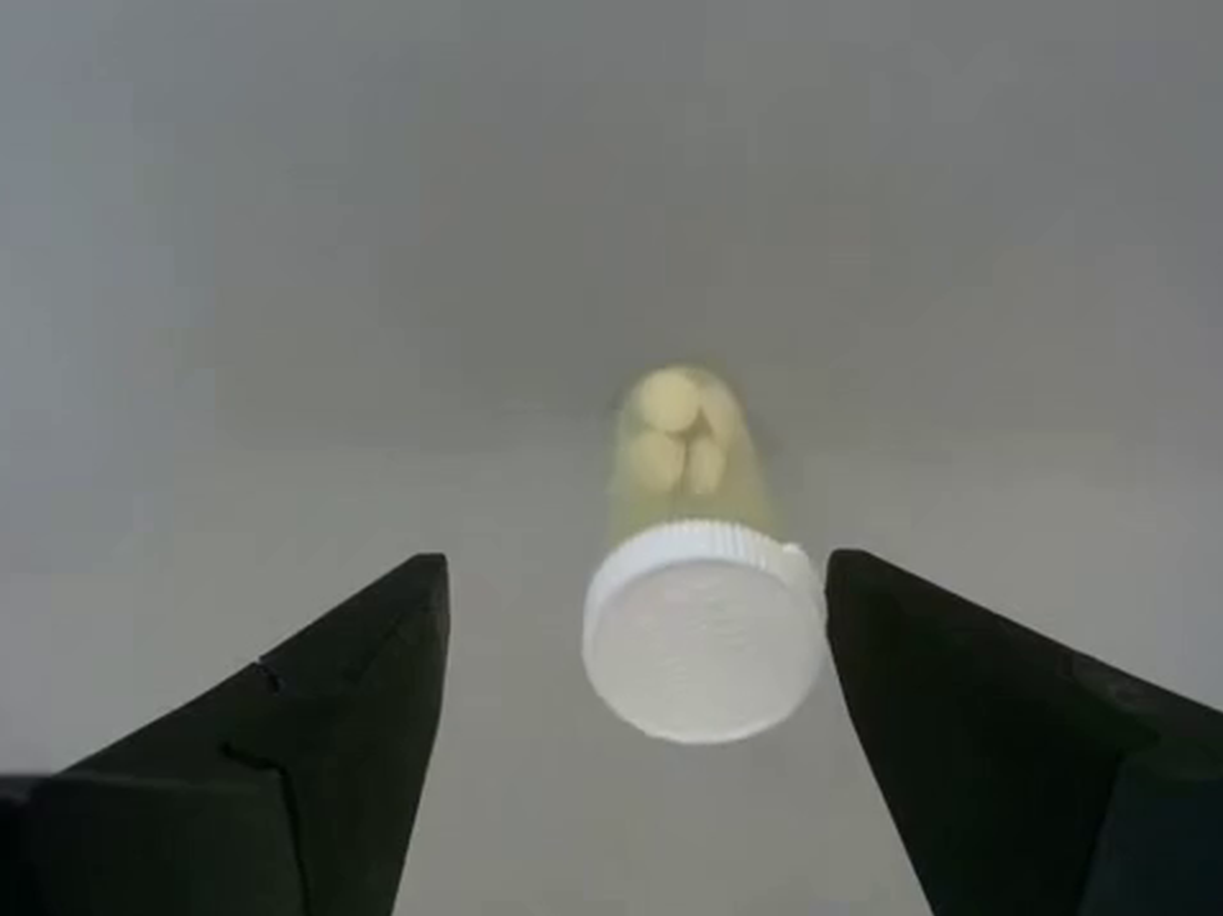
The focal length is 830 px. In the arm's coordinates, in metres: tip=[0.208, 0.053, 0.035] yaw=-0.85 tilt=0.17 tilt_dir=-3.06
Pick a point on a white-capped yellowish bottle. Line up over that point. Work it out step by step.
White-capped yellowish bottle: at (704, 592)
Going straight down, the gripper lands at: (658, 595)
Offset right in the image ~ 0.005 m
Offset up in the image ~ 0.014 m
Image right, in the arm's axes = (cos(yaw), sin(yaw)) = (cos(-0.85), sin(-0.85)) = (0.660, -0.751)
Image up, in the arm's axes = (-sin(yaw), cos(yaw)) = (0.751, 0.660)
Move = offset right * image right + offset up * image up = 0.005 * (0.660, -0.751) + 0.014 * (0.751, 0.660) = (0.014, 0.005) m
New position = tip + move = (0.208, 0.053) + (0.014, 0.005) = (0.222, 0.058) m
Distance to move = sqrt(0.014**2 + 0.005**2) = 0.015 m
Already lined up (within 0.02 m)? 0.015 < 0.02, so yes
